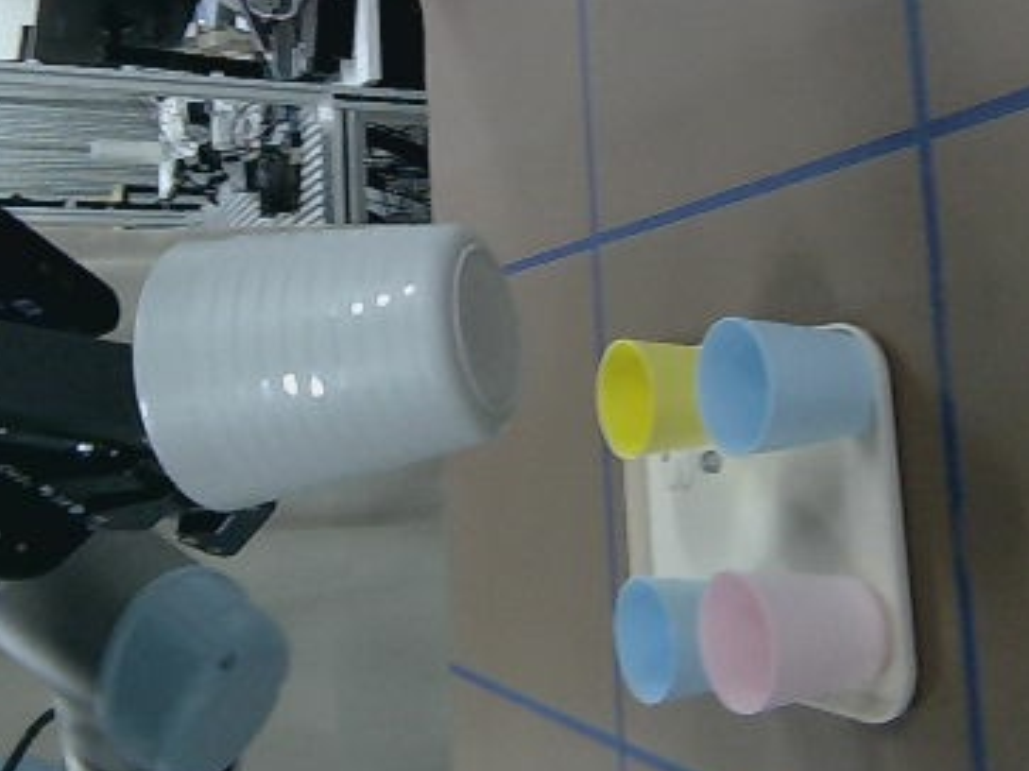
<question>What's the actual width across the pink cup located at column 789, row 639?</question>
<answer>0.066 m</answer>
